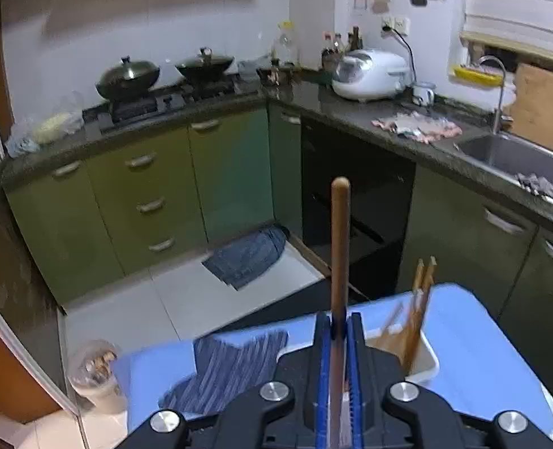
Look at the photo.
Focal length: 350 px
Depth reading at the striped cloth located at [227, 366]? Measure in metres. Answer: 0.48
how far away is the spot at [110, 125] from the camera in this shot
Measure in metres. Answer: 1.37
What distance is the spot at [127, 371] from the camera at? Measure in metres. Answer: 0.49
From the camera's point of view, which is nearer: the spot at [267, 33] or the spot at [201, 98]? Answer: spot at [201, 98]
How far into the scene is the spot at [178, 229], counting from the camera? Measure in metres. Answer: 1.69
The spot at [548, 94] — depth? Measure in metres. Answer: 0.90
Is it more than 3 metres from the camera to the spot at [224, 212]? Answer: no
